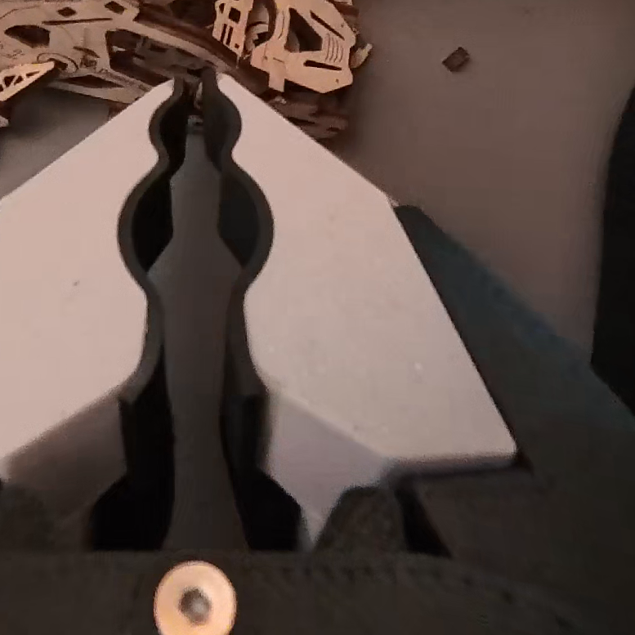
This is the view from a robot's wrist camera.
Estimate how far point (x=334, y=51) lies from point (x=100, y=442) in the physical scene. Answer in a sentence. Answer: In the real scene, point (x=100, y=442) and point (x=334, y=51) are separated by 0.121 m, point to point.
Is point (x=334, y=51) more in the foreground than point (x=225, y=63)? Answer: No
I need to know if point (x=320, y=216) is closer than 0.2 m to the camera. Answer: Yes
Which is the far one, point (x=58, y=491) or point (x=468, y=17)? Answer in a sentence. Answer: Of point (x=58, y=491) and point (x=468, y=17), the one with the larger depth is point (x=468, y=17).
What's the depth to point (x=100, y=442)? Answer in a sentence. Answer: In camera coordinates, point (x=100, y=442) has a depth of 0.071 m.
